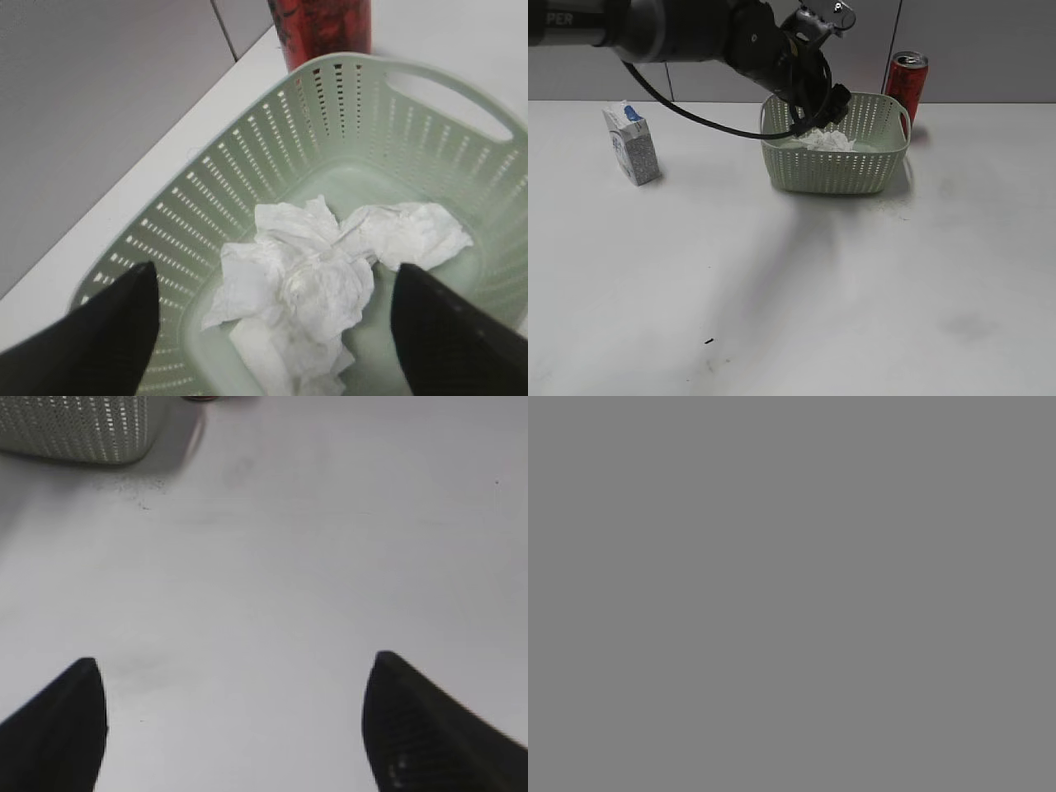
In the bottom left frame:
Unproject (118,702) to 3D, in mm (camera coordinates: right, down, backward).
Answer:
(-93, 70, -329)

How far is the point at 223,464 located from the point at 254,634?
0.18 meters

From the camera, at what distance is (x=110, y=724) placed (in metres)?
0.32

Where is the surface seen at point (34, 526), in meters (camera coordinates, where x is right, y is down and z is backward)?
(-0.186, -0.054, -0.414)

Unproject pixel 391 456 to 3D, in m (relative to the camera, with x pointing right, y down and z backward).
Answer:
(0.114, -0.123, -0.469)

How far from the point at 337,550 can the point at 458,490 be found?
0.12 m

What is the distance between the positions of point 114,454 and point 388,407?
266 mm

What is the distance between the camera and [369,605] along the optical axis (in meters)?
0.38

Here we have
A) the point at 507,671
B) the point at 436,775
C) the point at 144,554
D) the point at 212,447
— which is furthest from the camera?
the point at 212,447

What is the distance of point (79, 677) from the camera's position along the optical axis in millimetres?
103

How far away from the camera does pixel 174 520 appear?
421mm

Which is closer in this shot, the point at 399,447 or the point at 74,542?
the point at 74,542

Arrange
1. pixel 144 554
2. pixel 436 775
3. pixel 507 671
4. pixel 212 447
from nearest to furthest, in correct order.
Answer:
pixel 436 775, pixel 507 671, pixel 144 554, pixel 212 447

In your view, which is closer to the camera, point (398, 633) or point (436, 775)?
point (436, 775)

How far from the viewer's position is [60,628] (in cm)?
36.0

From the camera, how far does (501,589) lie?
15.20 inches

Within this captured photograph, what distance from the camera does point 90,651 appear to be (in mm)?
350

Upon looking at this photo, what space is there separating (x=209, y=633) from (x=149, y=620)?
0.149ft

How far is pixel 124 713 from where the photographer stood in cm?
32.5

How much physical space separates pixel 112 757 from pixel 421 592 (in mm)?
240

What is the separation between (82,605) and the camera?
37.1 cm

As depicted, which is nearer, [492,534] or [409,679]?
[409,679]

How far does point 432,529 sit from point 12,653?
0.33 m
